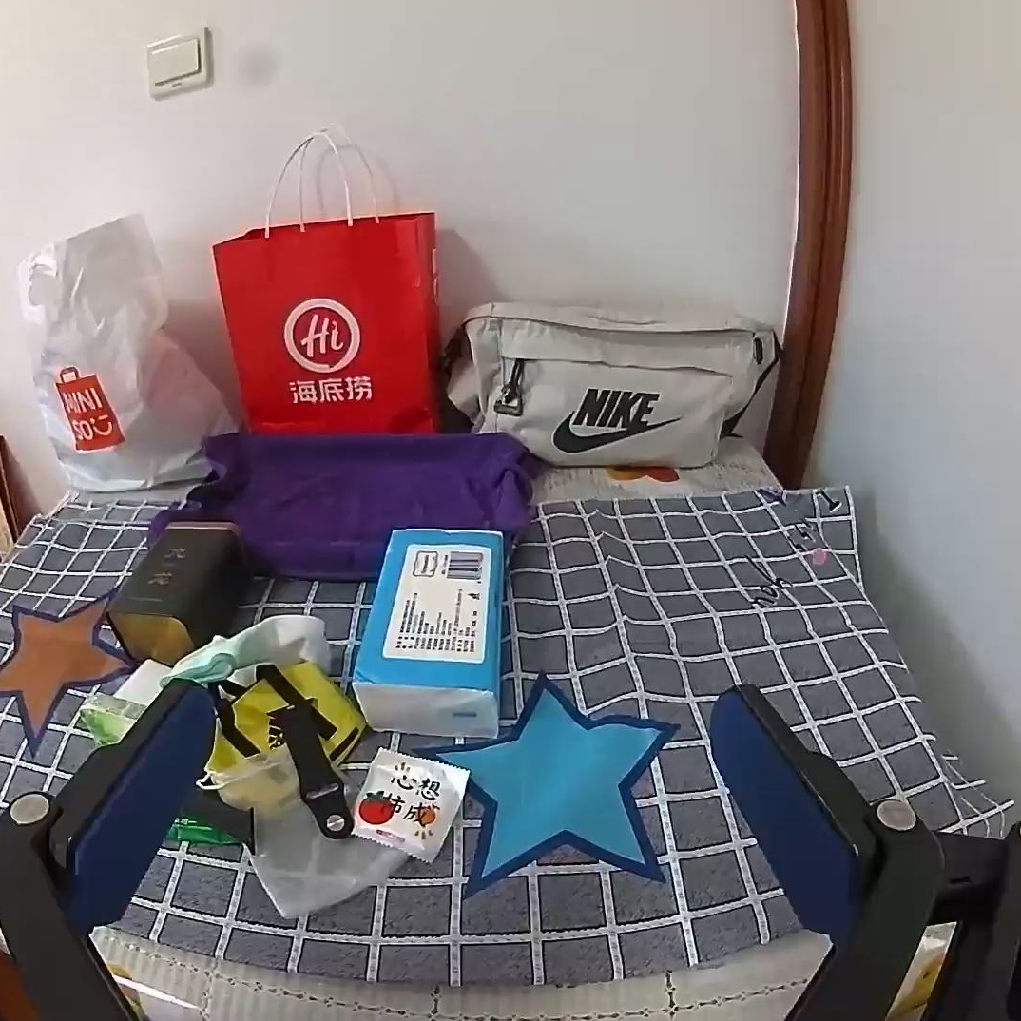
Query: If the picture were mirrored horizontally, on which side of the grey Nike pouch near (x=591, y=387) would the brown star near (x=58, y=653) show up, left or right?
Result: right
Query: Stitching this image onto the right end of a panorama, would the brown star near (x=58, y=653) sit nearer the stitch line than the far edge?
Result: yes
Query: Hooking the red paper bag near (x=333, y=323) and towing it leftward across the picture would take it which way, away from the centre or toward the centre?
Result: away from the centre
Query: Looking at a transparency of this image from the side where it reads correctly, is the red paper bag near (x=333, y=323) to the right or left?
Result: left
